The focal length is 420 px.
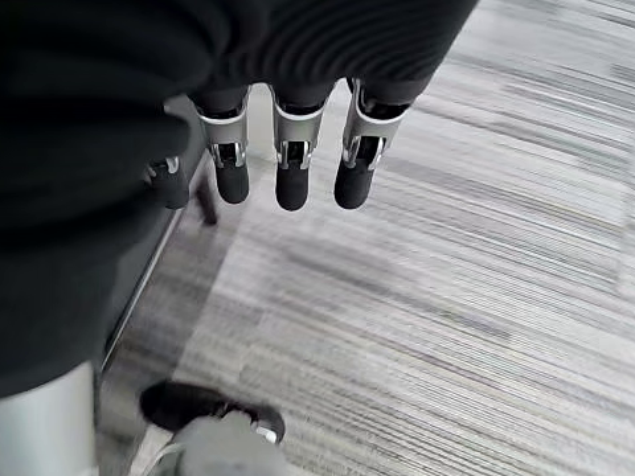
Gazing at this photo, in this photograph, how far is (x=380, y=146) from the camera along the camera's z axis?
167mm

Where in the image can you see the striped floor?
(520, 324)

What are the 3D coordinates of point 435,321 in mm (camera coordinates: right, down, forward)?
(156, 114, 579)

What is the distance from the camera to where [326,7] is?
71mm

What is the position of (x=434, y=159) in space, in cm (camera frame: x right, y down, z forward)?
(17.4, -11.7, 67.3)

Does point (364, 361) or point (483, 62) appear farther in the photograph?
point (483, 62)

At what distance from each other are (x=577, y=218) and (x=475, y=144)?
0.579 feet

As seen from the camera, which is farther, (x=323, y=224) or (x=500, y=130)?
(x=500, y=130)

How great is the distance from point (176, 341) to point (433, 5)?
0.530m

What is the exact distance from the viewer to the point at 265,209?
2.016ft

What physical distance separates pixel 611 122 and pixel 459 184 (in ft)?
0.892

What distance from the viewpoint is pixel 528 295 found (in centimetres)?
60.7

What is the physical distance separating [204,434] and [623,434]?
1.747 feet

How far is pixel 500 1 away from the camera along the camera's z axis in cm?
80.1

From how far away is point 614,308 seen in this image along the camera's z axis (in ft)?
2.009

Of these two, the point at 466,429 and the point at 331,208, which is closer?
the point at 466,429

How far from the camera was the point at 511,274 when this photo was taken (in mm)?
616

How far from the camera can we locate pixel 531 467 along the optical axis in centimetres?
52.6
